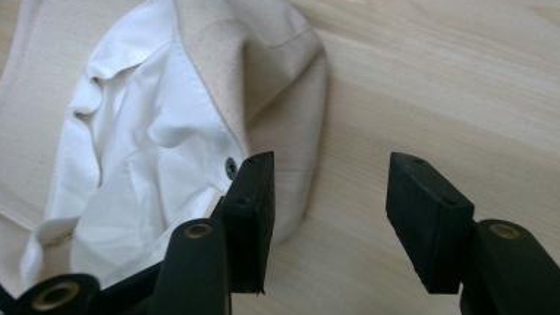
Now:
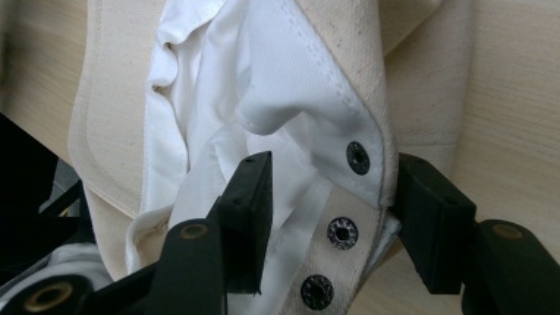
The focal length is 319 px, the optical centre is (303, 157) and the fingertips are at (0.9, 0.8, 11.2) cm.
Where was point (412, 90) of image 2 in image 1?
[285, 132]
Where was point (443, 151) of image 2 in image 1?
[302, 176]
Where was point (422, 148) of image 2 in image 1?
[288, 173]
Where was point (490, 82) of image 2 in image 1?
[338, 132]
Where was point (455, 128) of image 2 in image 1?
[310, 160]
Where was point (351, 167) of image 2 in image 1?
[227, 176]
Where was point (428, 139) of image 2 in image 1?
[292, 167]
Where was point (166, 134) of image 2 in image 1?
[80, 156]
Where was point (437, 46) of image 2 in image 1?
[301, 104]
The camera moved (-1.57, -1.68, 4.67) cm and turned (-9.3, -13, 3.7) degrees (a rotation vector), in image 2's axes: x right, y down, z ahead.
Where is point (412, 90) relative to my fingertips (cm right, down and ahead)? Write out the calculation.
Match in image 1: (285, 132)
Lens distortion: small
Corrected for the turn = (285, 132) rotated by (9.3, 13, -3.7) degrees = (355, 77)
Shift in x = 355 − 412 = -57 px
Pixels from centre = 355 − 303 = 52 px
Depth = (focal length × move right − pixels from centre × move ahead) / shift = (319 × (-1.57) − 52 × 4.67) / (-57) = (-500.83 − 242.84) / (-57) = -743.67 / (-57) = 13.0 cm
Right of the camera = (x − centre x) × depth / focal length = (412 − 303) × 13.0 / 319 = 4.4 cm
Down from the camera = (y − centre y) × depth / focal length = (90 − 157) × 13.0 / 319 = -2.7 cm
From the fingertips = (right, down, depth) − fingertips = (4.4, -2.7, 13.0) − (0.9, 0.8, 11.2) = (3.5, -3.5, 1.8) cm
Between the fingers? no
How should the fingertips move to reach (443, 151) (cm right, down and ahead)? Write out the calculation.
Match in image 1: (302, 176)
Lens distortion: small
Corrected for the turn = (302, 176) rotated by (9.3, 13, -3.7) degrees = (375, 121)
Shift in x = 375 − 443 = -68 px
Pixels from centre = 375 − 303 = 72 px
Depth = (focal length × move right − pixels from centre × move ahead) / shift = (319 × (-1.57) − 72 × 4.67) / (-68) = (-500.83 − 336.24) / (-68) = -837.07 / (-68) = 12.3 cm
Right of the camera = (x − centre x) × depth / focal length = (443 − 303) × 12.3 / 319 = 5.4 cm
Down from the camera = (y − centre y) × depth / focal length = (151 − 157) × 12.3 / 319 = -0.2 cm
From the fingertips = (right, down, depth) − fingertips = (5.4, -0.2, 12.3) − (0.9, 0.8, 11.2) = (4.5, -1.0, 1.1) cm
Between the fingers? maybe
